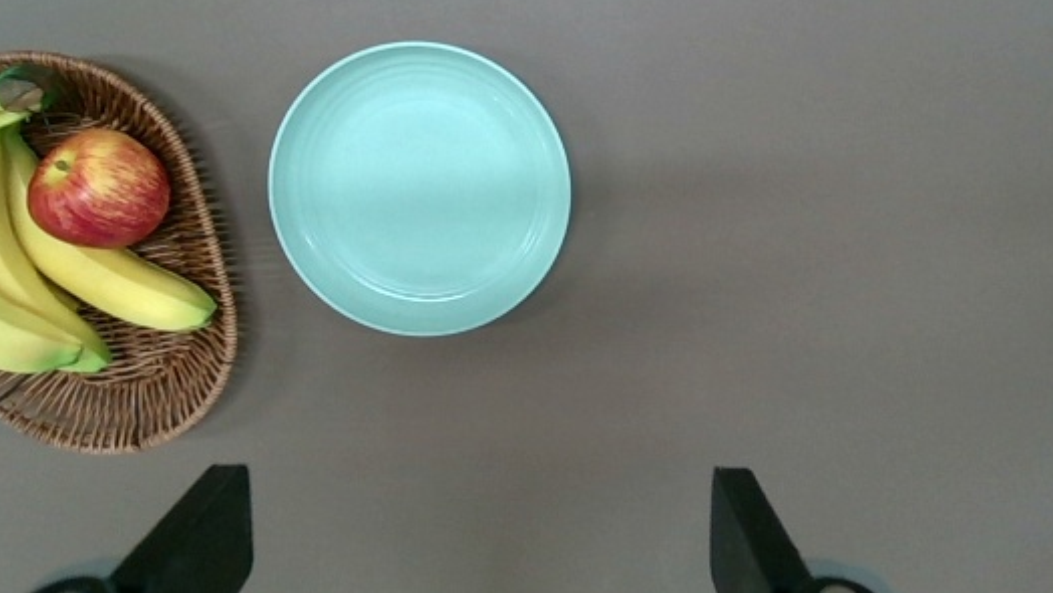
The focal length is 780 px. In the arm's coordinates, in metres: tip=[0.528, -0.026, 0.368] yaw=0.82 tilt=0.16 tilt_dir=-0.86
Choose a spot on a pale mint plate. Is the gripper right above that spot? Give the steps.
Pale mint plate: pixel (416, 171)
Spot straight below the gripper: (525, 151)
Offset right in the image ≈ -0.073 m
Offset up in the image ≈ -0.014 m
Image right, in the arm's axes = (cos(yaw), sin(yaw)) = (cos(0.82), sin(0.82)) = (0.682, 0.731)
Image up, in the arm's axes = (-sin(yaw), cos(yaw)) = (-0.731, 0.682)
Move = offset right × image right + offset up × image up = -0.073 × (0.682, 0.731) + (-0.014) × (-0.731, 0.682) = (-0.040, -0.063) m
New position = tip + move = (0.528, -0.026) + (-0.040, -0.063) = (0.488, -0.089) m
Length of the move = √((-0.040)² + (-0.063)²) = 0.075 m
Lined up (within 0.02 m)? 0.075 ≥ 0.02, so no
